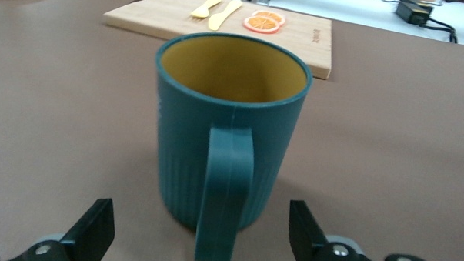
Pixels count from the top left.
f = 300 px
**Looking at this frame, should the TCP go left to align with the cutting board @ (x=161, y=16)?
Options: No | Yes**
Yes

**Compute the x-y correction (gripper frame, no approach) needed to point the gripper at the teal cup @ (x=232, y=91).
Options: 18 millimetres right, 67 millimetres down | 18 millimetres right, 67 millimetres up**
18 millimetres right, 67 millimetres up

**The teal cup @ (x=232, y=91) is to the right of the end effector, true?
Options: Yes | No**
Yes

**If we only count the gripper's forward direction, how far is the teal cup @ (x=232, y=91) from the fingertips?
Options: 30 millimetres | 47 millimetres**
47 millimetres

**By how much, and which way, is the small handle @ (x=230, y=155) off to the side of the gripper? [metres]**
0.014 metres right

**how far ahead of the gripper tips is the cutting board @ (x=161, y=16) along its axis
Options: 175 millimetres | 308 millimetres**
308 millimetres

